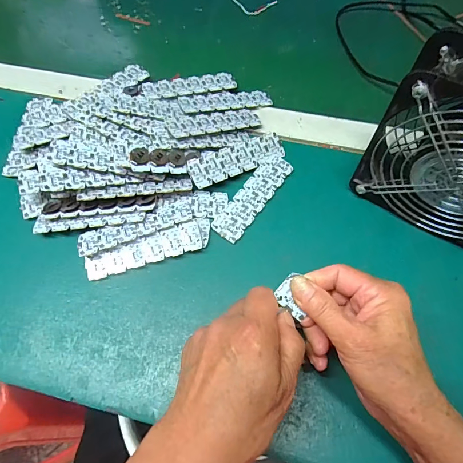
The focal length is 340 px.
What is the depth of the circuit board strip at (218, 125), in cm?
36.8
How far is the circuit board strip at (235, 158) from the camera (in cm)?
35.2
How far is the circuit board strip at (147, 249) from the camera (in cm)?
31.8
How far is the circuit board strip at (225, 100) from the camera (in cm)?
39.0
